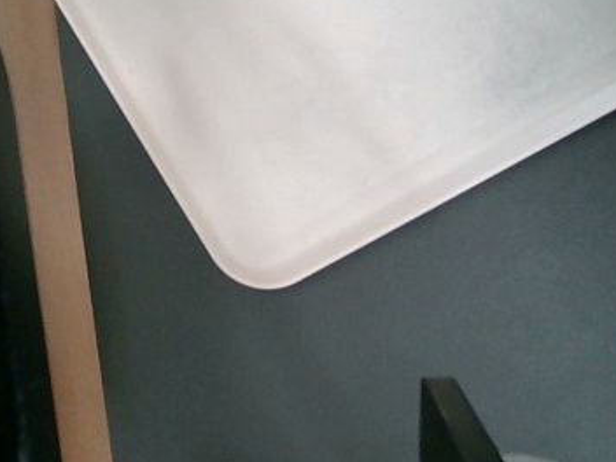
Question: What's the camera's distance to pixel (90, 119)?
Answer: about 37.6 centimetres

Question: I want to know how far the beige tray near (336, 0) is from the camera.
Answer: about 34.4 centimetres

